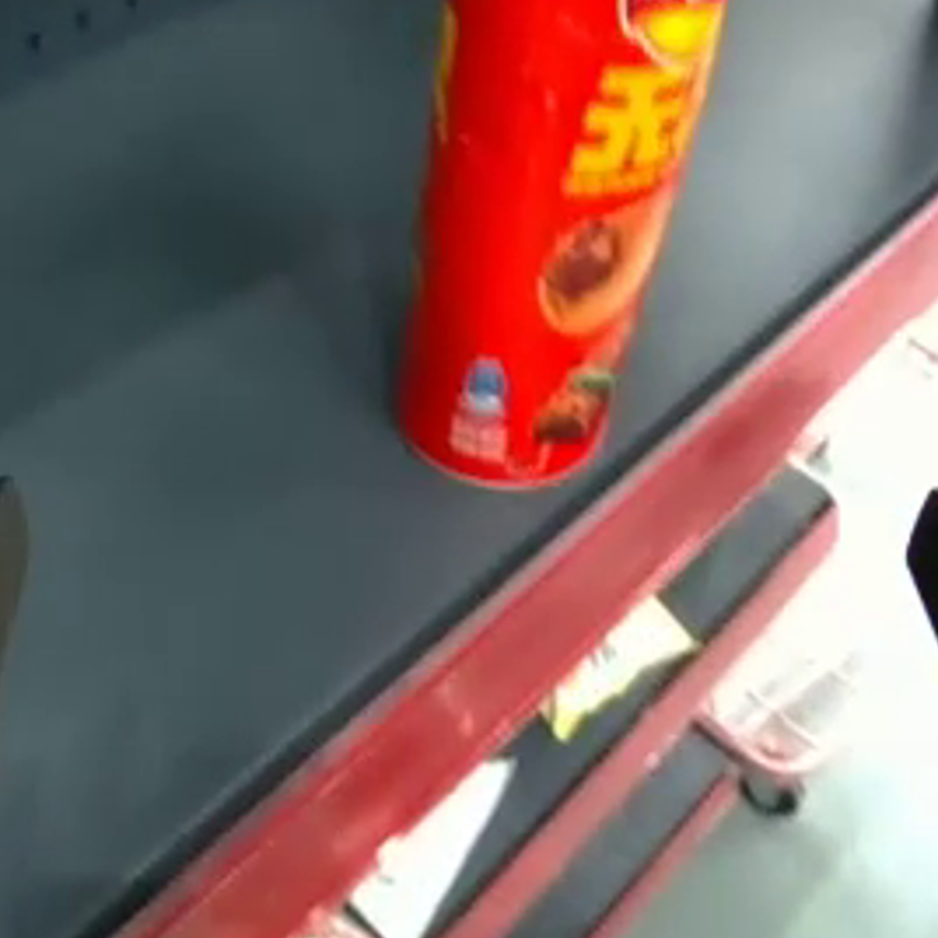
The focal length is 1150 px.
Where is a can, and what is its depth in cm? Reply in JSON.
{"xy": [582, 15], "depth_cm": 24.0}
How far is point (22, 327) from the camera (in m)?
0.380
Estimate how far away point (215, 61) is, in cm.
47.8
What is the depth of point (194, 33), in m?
0.490
